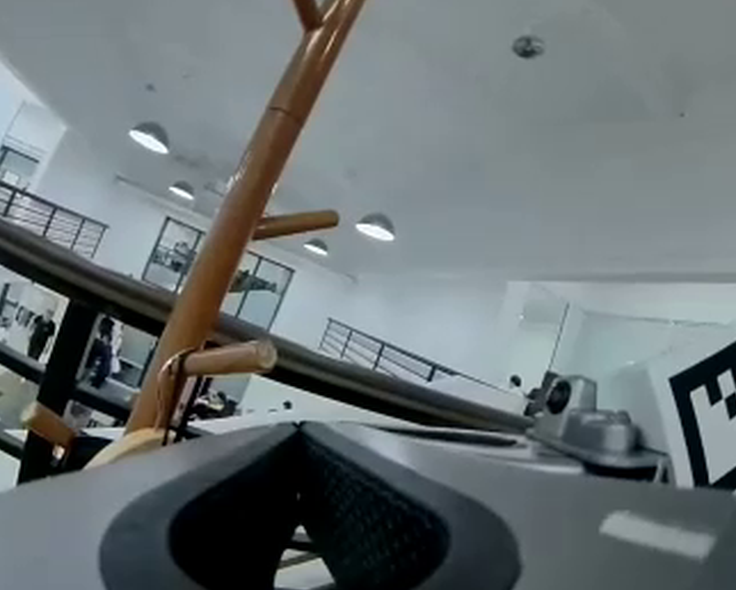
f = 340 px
What's the 3D distance the point at column 321, row 241 to the coat rack seen at column 264, row 172?
1. 395cm
2. 263cm
3. 594cm
-> 3. 594cm
Measure how far the point at column 563, row 117 and the point at column 369, row 30 are from each other.
1. 108cm
2. 328cm
3. 188cm
-> 3. 188cm
I want the depth gap: how far behind the coat rack seen at column 264, row 172 is the point at column 540, row 193?
1. 357cm
2. 2848cm
3. 713cm
4. 1425cm
-> 1. 357cm
Which is closer: the point at column 428, row 202, the point at column 581, row 21?
1. the point at column 581, row 21
2. the point at column 428, row 202
-> 1. the point at column 581, row 21
Is it the point at column 369, row 30 or the point at column 170, row 433 that's closer to the camera?
1. the point at column 170, row 433
2. the point at column 369, row 30
-> 1. the point at column 170, row 433
How far away from the viewer does the point at column 321, row 241 sit?
1. 317cm
2. 605cm
3. 166cm
4. 1155cm
-> 2. 605cm
How much distance separates the camera from the point at column 563, row 117?
1. 675cm
2. 432cm
3. 276cm
-> 3. 276cm
Distance, the point at column 540, row 193 to the point at column 428, row 202?
1. 102cm
2. 207cm
3. 145cm
4. 72cm
-> 3. 145cm
